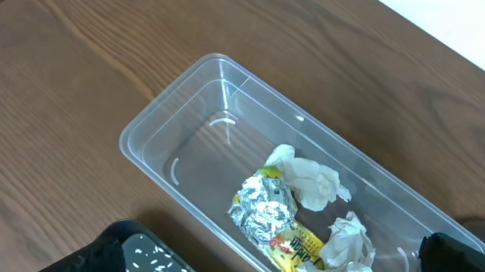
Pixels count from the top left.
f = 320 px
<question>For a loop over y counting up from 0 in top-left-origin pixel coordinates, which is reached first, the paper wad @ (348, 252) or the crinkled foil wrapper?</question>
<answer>The crinkled foil wrapper.</answer>
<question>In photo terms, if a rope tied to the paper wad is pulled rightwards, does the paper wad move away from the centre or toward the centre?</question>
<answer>Away from the centre.</answer>
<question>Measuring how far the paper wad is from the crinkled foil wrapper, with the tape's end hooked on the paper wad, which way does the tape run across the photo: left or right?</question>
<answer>Left.</answer>
